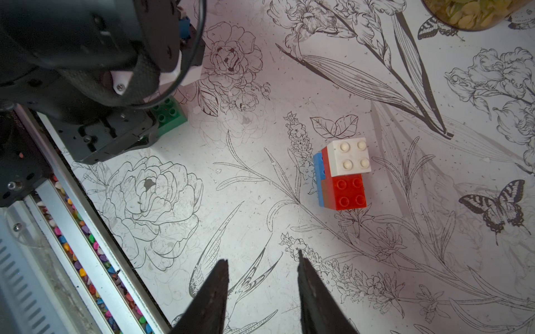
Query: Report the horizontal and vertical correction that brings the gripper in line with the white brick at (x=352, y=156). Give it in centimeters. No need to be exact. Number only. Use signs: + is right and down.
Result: [+8, -1]
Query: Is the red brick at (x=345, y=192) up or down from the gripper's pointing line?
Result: down
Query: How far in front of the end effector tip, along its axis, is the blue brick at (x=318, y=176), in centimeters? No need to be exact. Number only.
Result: 15
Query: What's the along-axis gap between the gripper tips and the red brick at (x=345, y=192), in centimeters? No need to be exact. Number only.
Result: 10
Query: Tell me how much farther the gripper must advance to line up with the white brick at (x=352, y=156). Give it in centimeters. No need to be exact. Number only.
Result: 10
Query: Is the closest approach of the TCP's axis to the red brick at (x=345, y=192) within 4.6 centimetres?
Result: nope
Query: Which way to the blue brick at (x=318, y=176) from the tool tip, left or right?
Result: right
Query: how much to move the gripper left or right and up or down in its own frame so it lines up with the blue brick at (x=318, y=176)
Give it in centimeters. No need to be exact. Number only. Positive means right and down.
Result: [+7, +3]
